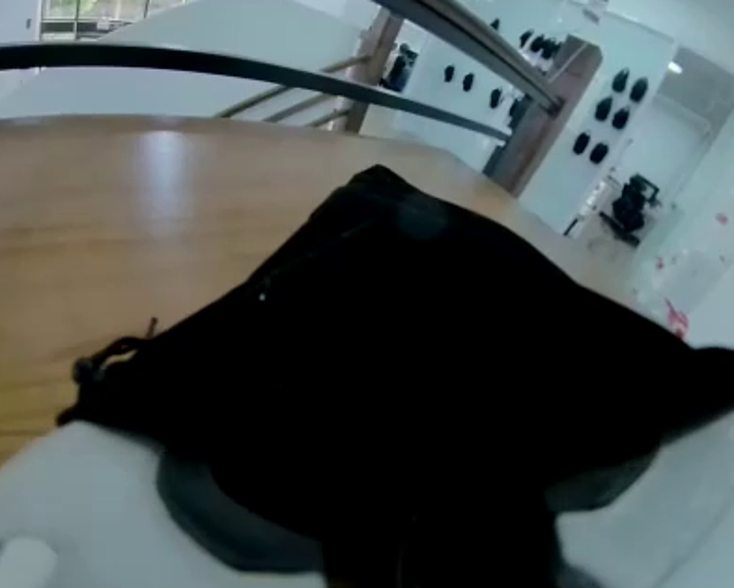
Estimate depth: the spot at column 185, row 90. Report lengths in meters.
1.160 m
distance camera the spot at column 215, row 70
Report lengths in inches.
11.5 in
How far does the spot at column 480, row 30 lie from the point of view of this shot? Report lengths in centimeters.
38.7 cm
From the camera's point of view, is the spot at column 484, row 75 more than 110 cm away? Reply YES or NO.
YES
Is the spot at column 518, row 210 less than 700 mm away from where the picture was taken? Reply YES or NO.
YES
